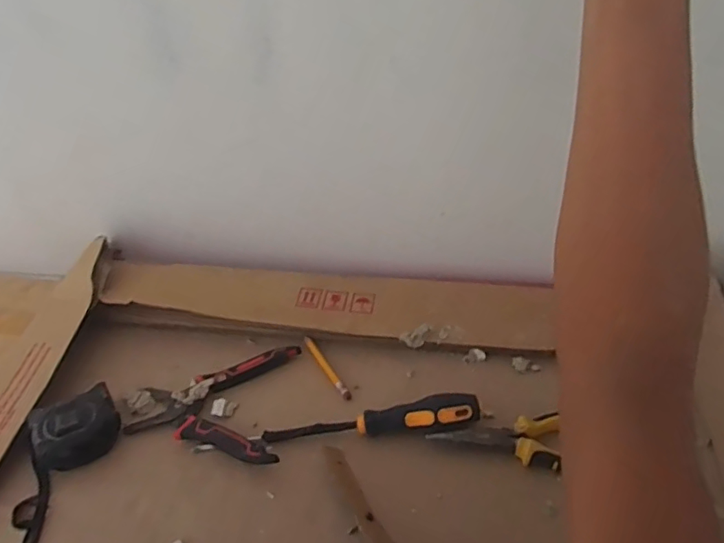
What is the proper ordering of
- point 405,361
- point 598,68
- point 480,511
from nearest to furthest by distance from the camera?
point 598,68
point 480,511
point 405,361

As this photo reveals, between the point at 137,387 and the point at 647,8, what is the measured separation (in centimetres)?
51.9

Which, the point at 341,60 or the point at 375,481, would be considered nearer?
the point at 375,481

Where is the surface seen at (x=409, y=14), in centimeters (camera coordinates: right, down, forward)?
(4.3, -23.1, 50.0)

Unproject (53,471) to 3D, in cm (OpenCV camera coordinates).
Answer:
(-26.9, 17.5, 48.0)

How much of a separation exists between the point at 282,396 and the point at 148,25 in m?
0.368

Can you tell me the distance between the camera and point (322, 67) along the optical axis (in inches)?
20.66

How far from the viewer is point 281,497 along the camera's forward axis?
1.467 ft

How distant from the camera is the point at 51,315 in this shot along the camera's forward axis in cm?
59.6

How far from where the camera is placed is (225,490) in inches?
18.09

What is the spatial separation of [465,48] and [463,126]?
0.071 metres

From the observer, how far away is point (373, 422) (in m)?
0.482

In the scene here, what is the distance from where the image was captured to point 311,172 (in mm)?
582

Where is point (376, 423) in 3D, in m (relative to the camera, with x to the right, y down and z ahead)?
(0.013, 0.134, 0.482)

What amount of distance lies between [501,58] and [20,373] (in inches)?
21.72

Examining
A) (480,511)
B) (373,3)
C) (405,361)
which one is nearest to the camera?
(480,511)

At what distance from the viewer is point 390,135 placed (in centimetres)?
56.2

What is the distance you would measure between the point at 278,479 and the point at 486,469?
0.174m

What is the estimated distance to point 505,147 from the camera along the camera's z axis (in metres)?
0.535

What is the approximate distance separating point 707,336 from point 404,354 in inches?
10.84

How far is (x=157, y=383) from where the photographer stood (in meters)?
0.554

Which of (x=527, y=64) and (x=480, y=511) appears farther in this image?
(x=527, y=64)
